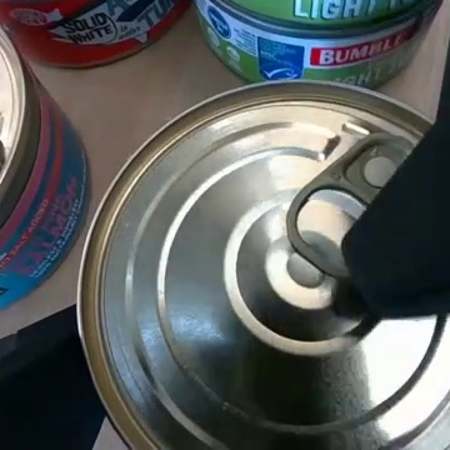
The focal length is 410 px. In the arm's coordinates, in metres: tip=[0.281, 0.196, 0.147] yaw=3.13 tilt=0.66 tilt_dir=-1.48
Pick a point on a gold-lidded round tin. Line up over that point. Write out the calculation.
Gold-lidded round tin: pixel (235, 366)
Spot straight below the gripper: (292, 299)
Error right in the image ~ -0.012 m
Error up in the image ~ -0.017 m
Image right, in the arm's axes = (cos(yaw), sin(yaw)) = (cos(3.13), sin(3.13)) = (-1.000, 0.012)
Image up, in the arm's axes = (-sin(yaw), cos(yaw)) = (-0.012, -1.000)
Move = error right * image right + error up * image up = -0.012 * (-1.000, 0.012) + (-0.017) * (-0.012, -1.000) = (0.012, 0.017) m
New position = tip + move = (0.281, 0.196) + (0.012, 0.017) = (0.293, 0.213) m
Length of the move = sqrt(0.012**2 + 0.017**2) = 0.021 m
Lined up already (within 0.02 m)? 0.021 >= 0.02, so no
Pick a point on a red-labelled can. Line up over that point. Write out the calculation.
Red-labelled can: pixel (71, 33)
Spot straight below the gripper: (292, 299)
Error right in the image ~ -0.066 m
Error up in the image ~ 0.080 m
Image right, in the arm's axes = (cos(yaw), sin(yaw)) = (cos(3.13), sin(3.13)) = (-1.000, 0.012)
Image up, in the arm's axes = (-sin(yaw), cos(yaw)) = (-0.012, -1.000)
Move = error right * image right + error up * image up = -0.066 * (-1.000, 0.012) + 0.080 * (-0.012, -1.000) = (0.065, -0.081) m
New position = tip + move = (0.281, 0.196) + (0.065, -0.081) = (0.346, 0.115) m
Length of the move = sqrt(0.065**2 + (-0.081)**2) = 0.104 m
Lined up already (within 0.02 m)? 0.104 >= 0.02, so no
